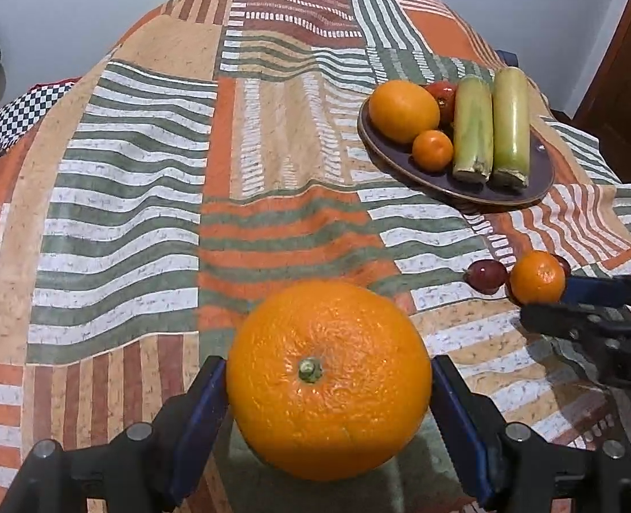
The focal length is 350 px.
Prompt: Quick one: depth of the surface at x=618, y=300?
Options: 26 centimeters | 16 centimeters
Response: 16 centimeters

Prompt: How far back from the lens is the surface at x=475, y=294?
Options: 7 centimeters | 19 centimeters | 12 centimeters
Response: 19 centimeters

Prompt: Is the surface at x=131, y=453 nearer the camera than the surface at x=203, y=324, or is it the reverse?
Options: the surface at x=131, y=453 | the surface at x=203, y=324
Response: the surface at x=131, y=453

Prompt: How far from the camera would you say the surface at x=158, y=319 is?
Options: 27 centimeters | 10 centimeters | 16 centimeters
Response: 16 centimeters

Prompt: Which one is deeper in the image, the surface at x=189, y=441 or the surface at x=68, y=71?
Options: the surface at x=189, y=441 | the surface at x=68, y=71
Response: the surface at x=68, y=71

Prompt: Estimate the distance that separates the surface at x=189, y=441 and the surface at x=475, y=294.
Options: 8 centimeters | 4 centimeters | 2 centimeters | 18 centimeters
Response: 18 centimeters

